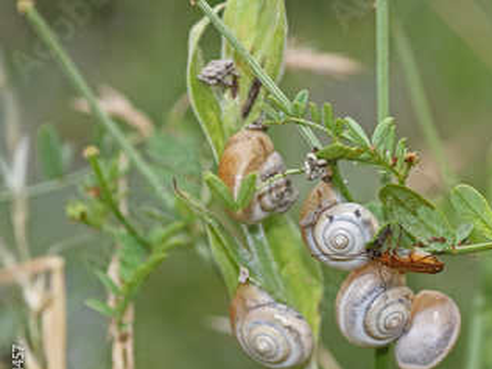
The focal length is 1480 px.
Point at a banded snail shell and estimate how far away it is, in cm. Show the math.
Location: (270, 329)
Endpoints: (234, 296), (307, 360)
Span in pixels = sqrt((307 - 234)^2 + (360 - 296)^2) = 97 px
Real span ≈ 1.5 cm
Depth = focal length * real span / span in pixels = 1480 * 1.5 / 97 = 22.9 cm
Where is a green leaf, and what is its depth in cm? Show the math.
Location: (203, 92)
Endpoints: (192, 27), (217, 158)
Span in pixels = sqrt((217 - 192)^2 + (158 - 27)^2) = 133 px
Real span ≈ 2.1 cm
Depth = focal length * real span / span in pixels = 1480 * 2.1 / 133 = 23.4 cm
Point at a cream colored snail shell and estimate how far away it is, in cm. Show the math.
Location: (262, 164)
Endpoints: (238, 131), (270, 214)
Span in pixels = sqrt((270 - 238)^2 + (214 - 131)^2) = 89 px
Real span ≈ 1.3 cm
Depth = focal length * real span / span in pixels = 1480 * 1.3 / 89 = 21.6 cm
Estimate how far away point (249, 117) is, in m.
0.231
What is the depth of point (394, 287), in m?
0.222
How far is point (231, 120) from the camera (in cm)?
23.1
